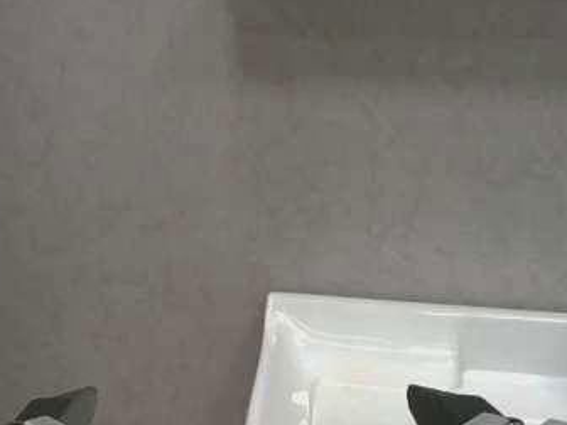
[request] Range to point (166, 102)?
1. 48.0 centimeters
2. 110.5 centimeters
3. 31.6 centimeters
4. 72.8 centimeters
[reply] 4
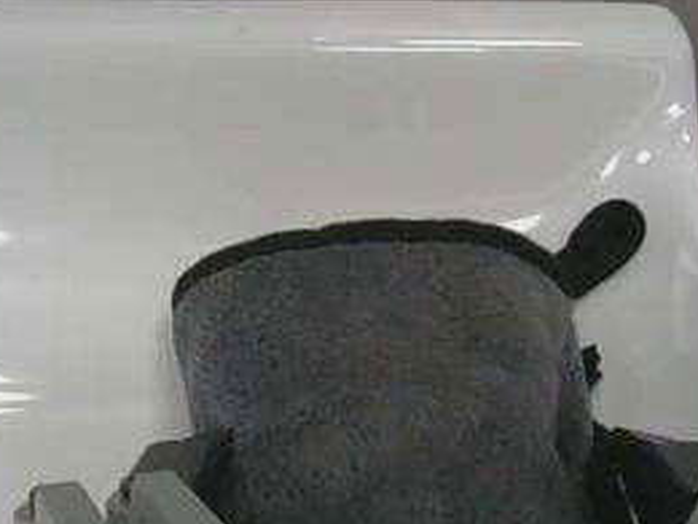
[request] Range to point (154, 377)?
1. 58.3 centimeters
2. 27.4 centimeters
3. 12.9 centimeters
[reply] 2
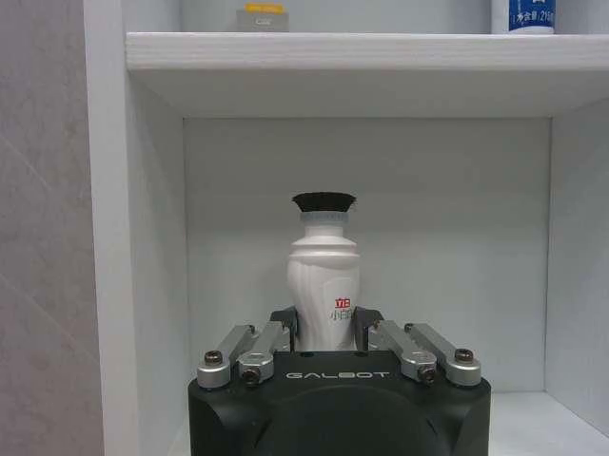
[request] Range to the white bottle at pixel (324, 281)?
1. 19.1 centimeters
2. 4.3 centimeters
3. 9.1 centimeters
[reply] 1
